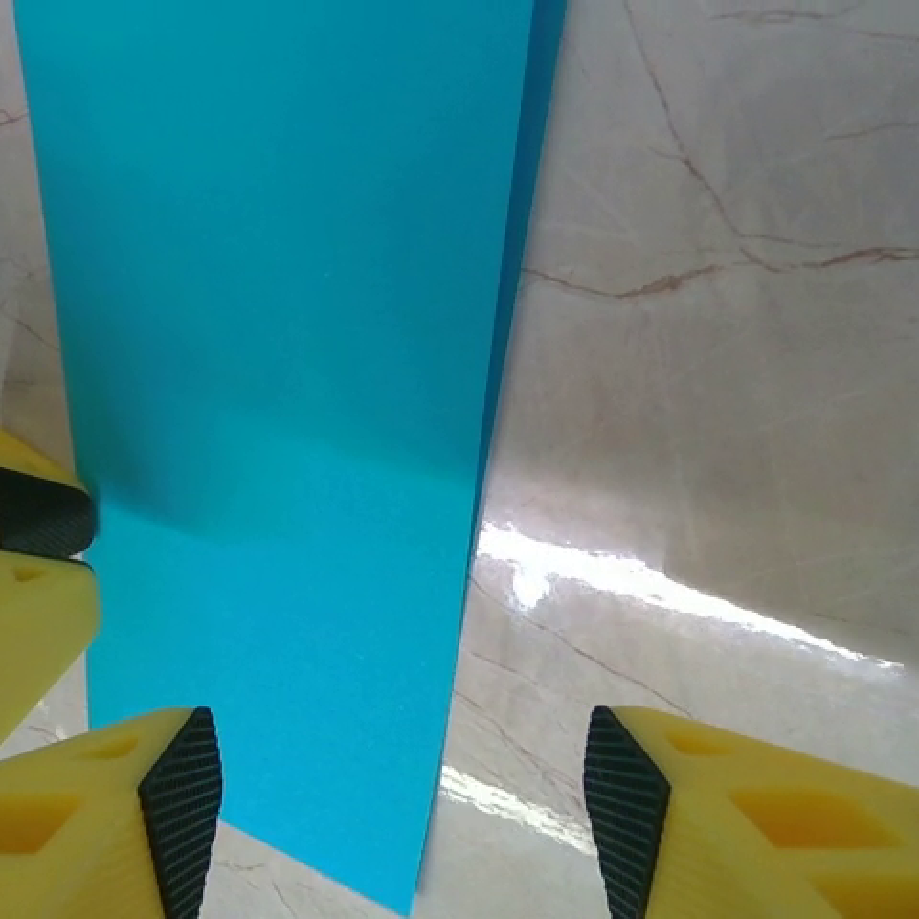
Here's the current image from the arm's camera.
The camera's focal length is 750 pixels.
Operator: From the camera, how far is the blue sheet at x=276, y=180? Reply in plain English.
Robot: The range from the camera to the blue sheet at x=276, y=180 is 121 millimeters.
Operator: Is the gripper currently to the right of the blue sheet at x=276, y=180, so that it must move left? (Y/N)
Robot: Y.
Operator: How far should the fingers shift up or down, in the wrist frame, to be in line with the blue sheet at x=276, y=180? Reply in plain English.
Robot: Seen from the wrist camera, the blue sheet at x=276, y=180 sits off the gripper axis vertically, at 60 millimeters up.
